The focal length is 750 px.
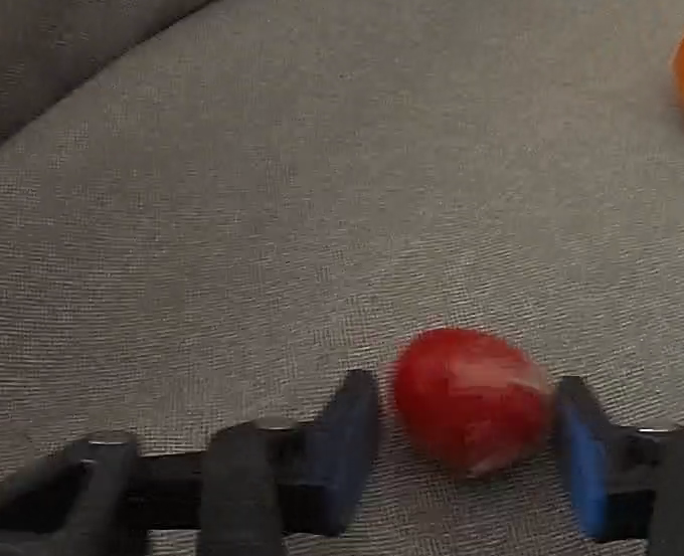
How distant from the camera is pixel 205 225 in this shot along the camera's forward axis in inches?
8.48

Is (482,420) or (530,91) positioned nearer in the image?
(482,420)

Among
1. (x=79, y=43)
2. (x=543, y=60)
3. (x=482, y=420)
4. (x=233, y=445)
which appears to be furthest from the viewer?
(x=543, y=60)

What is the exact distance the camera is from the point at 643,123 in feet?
0.729

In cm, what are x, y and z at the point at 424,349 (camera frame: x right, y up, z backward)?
(1.6, -1.4, -14.6)

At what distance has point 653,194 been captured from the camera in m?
0.203

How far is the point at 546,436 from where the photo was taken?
0.148 m

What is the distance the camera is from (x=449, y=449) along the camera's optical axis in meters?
0.144

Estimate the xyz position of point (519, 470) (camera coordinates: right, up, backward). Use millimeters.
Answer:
(38, -43, -159)

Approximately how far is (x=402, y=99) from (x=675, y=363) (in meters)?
0.124

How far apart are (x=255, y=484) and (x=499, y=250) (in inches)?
5.00

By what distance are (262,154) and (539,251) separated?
0.090 meters

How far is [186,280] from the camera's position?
20.6cm

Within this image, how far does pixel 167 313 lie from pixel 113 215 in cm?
3.8

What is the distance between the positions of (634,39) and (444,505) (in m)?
0.185

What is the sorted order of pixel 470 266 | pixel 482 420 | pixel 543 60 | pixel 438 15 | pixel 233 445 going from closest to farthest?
pixel 233 445 → pixel 482 420 → pixel 470 266 → pixel 543 60 → pixel 438 15

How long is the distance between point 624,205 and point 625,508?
131 mm

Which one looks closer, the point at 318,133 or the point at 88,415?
the point at 88,415

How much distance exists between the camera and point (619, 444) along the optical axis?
98mm

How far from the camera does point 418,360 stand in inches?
5.69

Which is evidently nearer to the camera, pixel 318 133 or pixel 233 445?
pixel 233 445

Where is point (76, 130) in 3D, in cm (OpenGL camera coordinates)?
(-8.5, 4.5, -22.4)

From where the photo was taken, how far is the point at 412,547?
0.153m
